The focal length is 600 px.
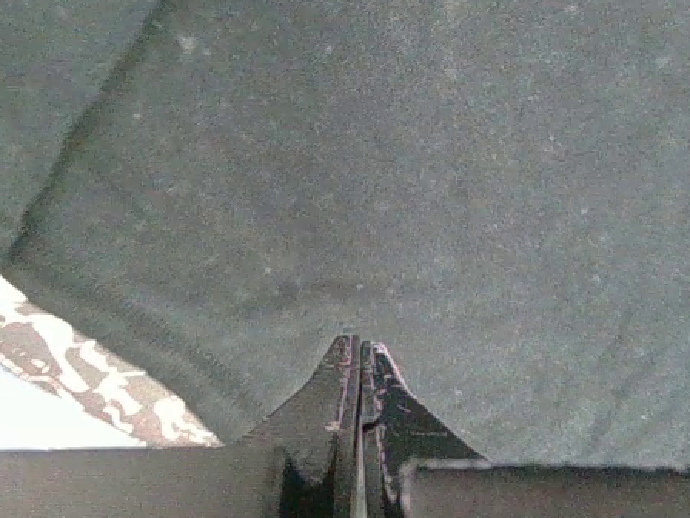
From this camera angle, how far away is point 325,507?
0.04 metres

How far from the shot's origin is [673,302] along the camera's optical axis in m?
0.17

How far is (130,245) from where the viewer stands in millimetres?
177

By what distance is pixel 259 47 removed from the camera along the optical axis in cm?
14.2

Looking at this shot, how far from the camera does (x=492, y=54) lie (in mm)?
138

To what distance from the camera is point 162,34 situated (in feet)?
0.47

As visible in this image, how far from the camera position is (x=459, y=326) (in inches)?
7.24

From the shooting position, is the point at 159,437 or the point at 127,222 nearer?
the point at 127,222

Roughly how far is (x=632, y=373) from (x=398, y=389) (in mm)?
116

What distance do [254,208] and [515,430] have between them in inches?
4.74

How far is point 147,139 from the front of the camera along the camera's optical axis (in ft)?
0.52

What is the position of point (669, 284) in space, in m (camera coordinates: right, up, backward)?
(0.094, -0.007, -0.169)

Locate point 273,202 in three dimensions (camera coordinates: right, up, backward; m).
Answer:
(-0.019, 0.015, -0.165)

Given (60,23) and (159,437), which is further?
(159,437)

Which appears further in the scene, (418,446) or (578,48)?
(578,48)

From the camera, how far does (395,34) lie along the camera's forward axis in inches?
5.43

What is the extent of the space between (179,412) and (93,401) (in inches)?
1.24

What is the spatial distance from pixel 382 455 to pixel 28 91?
0.425 ft

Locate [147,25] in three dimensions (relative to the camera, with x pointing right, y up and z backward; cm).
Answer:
(-4.6, 5.4, -14.1)

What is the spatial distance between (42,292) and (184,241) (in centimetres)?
5.1

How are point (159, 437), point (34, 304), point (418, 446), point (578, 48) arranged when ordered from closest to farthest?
point (418, 446), point (578, 48), point (34, 304), point (159, 437)

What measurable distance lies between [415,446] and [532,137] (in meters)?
0.09

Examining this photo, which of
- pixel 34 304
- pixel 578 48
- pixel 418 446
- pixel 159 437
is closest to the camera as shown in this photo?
pixel 418 446
